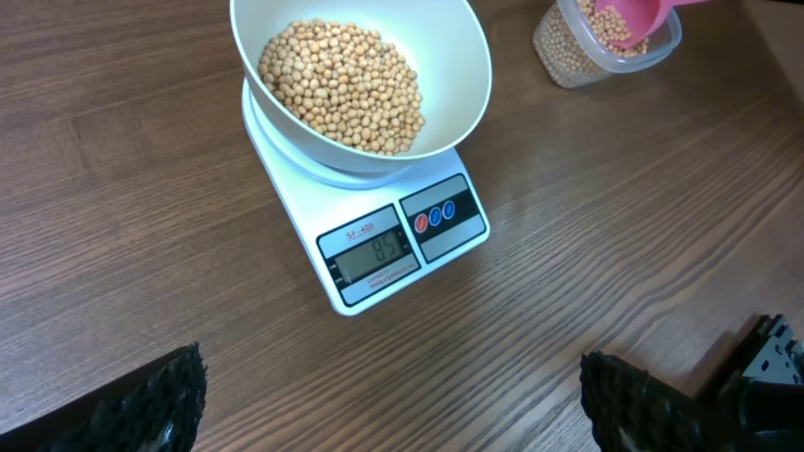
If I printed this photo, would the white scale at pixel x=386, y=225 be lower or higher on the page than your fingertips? The white scale at pixel x=386, y=225 is higher in the photo.
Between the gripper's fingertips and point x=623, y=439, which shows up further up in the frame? The gripper's fingertips are further up in the frame.
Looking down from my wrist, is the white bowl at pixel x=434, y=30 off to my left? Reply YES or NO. NO
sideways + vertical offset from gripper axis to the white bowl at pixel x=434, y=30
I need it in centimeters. The gripper should go 2.4 centimeters right and 7.0 centimeters up.
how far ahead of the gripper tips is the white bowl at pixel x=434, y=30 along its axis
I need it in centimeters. That'd be 27.1 centimeters.
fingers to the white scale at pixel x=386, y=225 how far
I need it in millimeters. The gap is 216 millimeters.
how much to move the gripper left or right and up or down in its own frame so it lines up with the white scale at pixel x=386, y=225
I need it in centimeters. Shift 1.2 centimeters left and 6.2 centimeters down.
